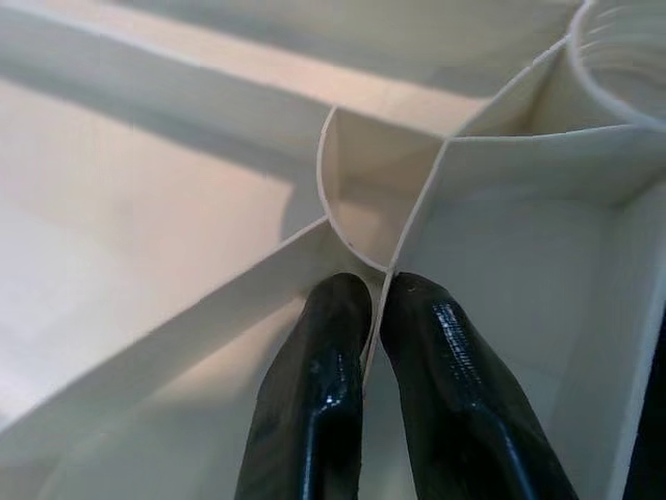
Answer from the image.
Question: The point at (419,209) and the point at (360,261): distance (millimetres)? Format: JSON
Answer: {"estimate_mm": 21}

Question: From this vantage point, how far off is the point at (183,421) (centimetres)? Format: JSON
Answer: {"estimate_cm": 11}

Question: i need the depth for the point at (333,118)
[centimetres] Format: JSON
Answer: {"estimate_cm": 12}

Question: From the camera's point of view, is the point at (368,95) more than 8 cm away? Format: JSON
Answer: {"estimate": true}

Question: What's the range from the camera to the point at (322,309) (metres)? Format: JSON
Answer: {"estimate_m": 0.08}

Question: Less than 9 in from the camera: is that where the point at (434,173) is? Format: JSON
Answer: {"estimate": true}

